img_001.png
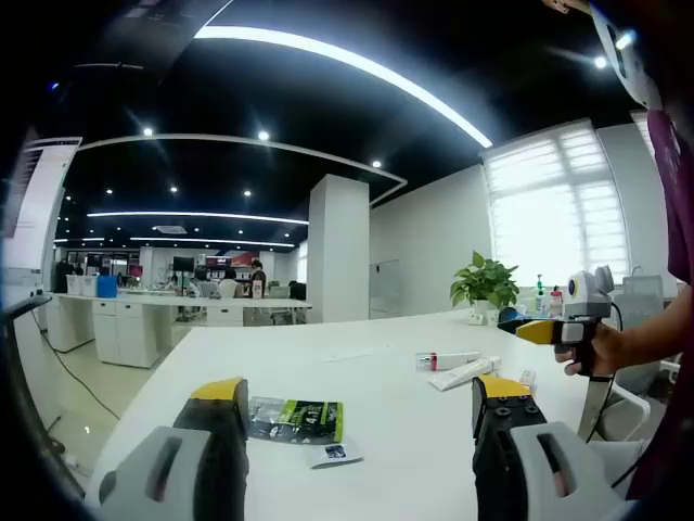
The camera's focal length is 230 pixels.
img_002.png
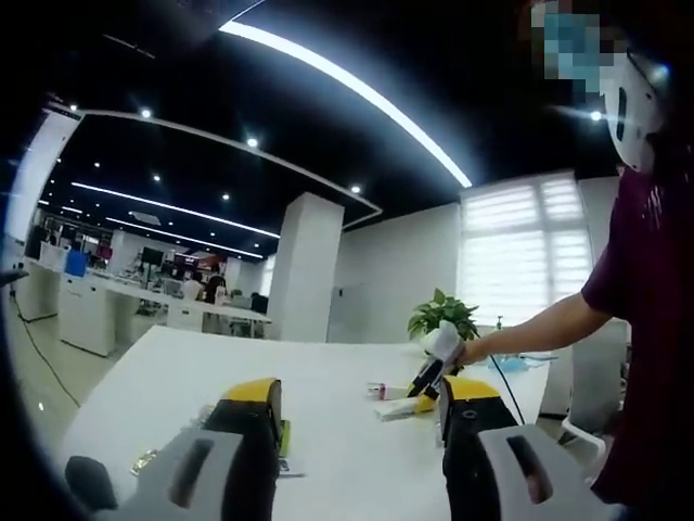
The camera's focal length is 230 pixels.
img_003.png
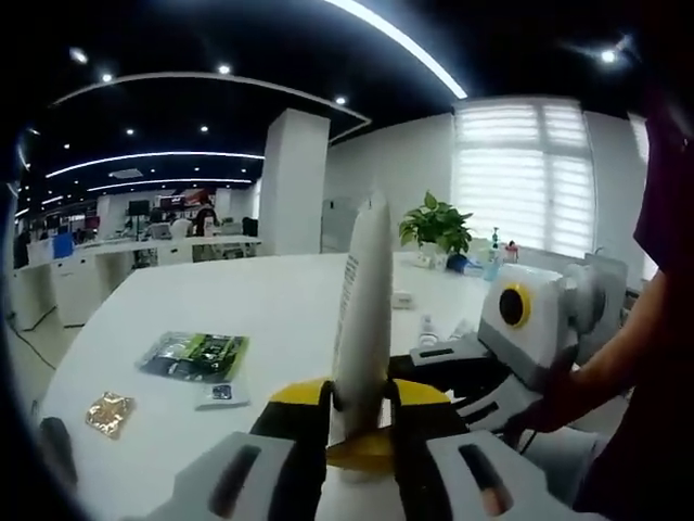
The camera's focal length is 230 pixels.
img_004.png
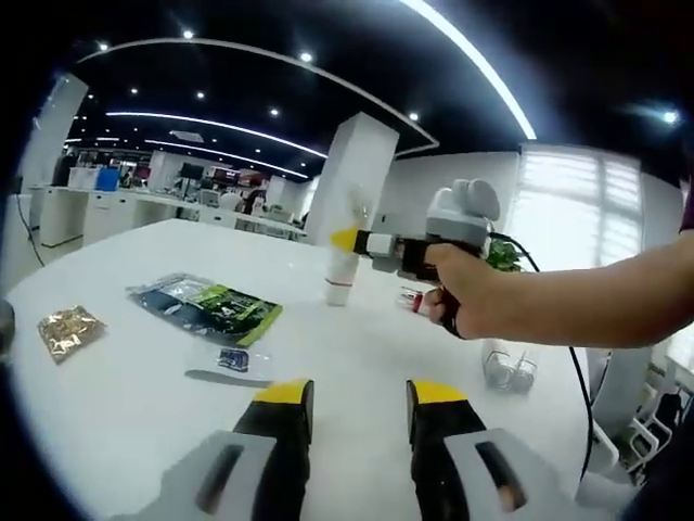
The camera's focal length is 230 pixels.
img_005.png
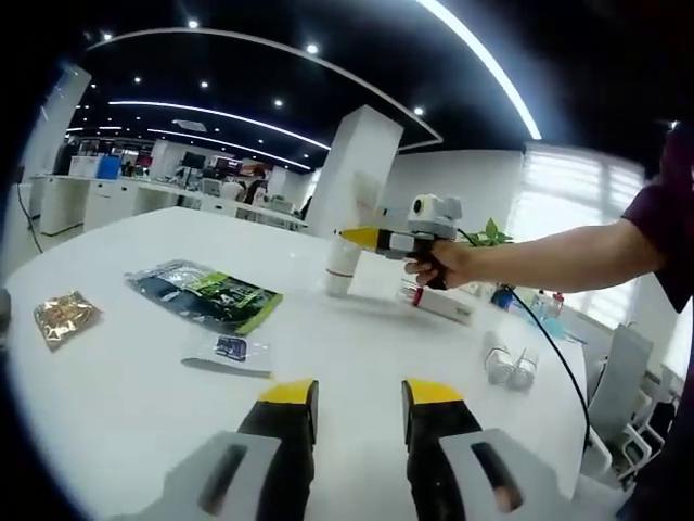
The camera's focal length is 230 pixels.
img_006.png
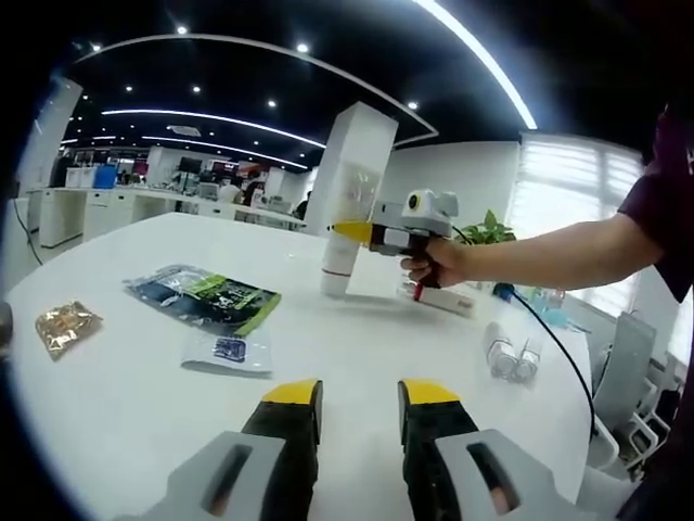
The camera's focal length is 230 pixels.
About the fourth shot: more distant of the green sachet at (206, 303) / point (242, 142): Point (242, 142)
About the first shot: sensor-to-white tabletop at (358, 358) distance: 0.60 metres
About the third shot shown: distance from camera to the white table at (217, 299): 0.45 metres
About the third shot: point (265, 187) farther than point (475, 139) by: 0.77 metres
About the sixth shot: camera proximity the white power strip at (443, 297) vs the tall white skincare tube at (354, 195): The tall white skincare tube
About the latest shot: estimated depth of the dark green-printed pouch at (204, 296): 0.19 metres
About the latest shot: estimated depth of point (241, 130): 4.26 metres
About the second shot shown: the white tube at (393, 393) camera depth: 0.50 metres
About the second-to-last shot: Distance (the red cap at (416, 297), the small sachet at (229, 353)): 0.35 metres
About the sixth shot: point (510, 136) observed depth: 2.15 metres
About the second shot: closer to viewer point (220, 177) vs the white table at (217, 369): The white table at (217, 369)
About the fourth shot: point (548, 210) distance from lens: 1.78 metres
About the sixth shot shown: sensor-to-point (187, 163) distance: 3.68 metres
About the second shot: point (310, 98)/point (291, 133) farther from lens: Point (291, 133)
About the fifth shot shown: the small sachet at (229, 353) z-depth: 0.13 metres
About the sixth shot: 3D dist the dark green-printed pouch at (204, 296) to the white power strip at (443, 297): 0.38 metres
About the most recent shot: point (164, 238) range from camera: 0.33 metres
